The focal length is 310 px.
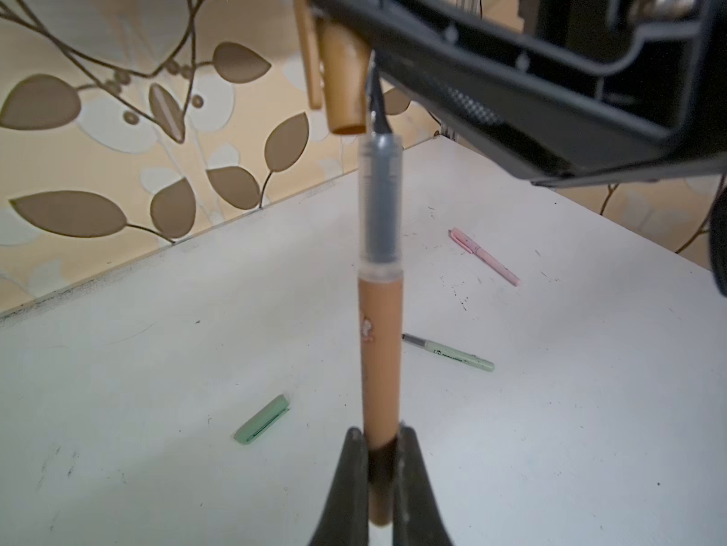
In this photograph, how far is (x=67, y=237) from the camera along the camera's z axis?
1.567ft

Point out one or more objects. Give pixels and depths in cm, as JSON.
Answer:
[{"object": "green pen", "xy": [448, 351], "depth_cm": 36.7}, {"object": "worktop", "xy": [607, 378], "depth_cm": 33.4}, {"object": "green cap", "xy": [262, 419], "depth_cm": 32.8}, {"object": "tan pen", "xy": [380, 340], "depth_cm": 7.6}]

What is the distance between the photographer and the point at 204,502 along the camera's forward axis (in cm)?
29.0

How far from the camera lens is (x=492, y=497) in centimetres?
27.3

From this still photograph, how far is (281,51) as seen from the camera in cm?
49.7

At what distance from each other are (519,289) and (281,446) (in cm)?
35.7

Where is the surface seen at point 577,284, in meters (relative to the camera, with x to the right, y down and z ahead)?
(0.313, 0.015, 0.424)

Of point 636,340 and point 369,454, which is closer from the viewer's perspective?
point 369,454

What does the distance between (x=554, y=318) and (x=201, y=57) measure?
596mm

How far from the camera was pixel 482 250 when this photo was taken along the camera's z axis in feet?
1.561

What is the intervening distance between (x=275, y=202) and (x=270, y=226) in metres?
0.097

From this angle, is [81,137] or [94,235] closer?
[81,137]

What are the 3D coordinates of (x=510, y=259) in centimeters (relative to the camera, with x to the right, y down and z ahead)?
(23.3, -2.0, 46.5)

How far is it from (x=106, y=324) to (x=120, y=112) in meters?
0.269

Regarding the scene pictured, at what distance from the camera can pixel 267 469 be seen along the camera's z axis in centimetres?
30.3

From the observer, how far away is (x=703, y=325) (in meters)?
0.368

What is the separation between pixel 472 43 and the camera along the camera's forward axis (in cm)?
6.0

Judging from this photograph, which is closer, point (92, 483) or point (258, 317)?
point (92, 483)
